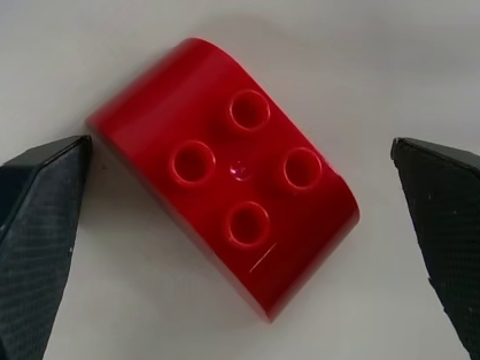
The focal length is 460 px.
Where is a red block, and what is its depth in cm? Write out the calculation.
Location: (226, 174)
Edges: (144, 73), (318, 263)
Apparent size = sqrt((318 - 144)^2 + (263 - 73)^2) = 258 px
Physical size ≈ 5.4 cm
Distance = focal length * physical size / apparent size = 460 * 5.4 / 258 = 9.6 cm
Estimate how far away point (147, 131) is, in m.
0.09
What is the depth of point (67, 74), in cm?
10.3
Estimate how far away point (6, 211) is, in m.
0.07
